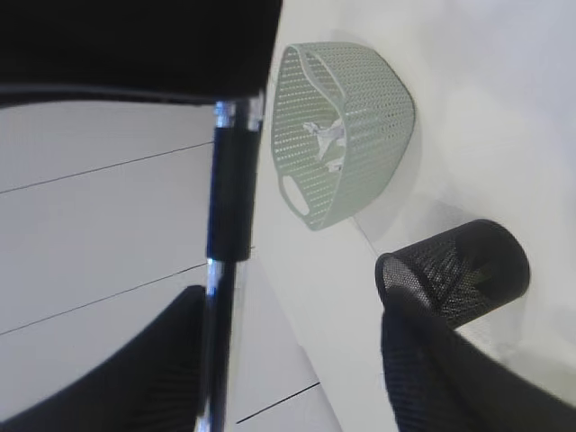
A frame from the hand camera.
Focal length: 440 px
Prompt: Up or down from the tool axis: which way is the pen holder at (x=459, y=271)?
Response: down

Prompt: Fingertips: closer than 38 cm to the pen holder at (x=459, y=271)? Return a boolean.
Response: true

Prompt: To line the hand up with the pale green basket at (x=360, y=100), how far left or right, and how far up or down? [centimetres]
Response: right by 6.3 cm, then up by 1.2 cm

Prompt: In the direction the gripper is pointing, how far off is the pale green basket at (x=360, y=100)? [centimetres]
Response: 32.0 cm

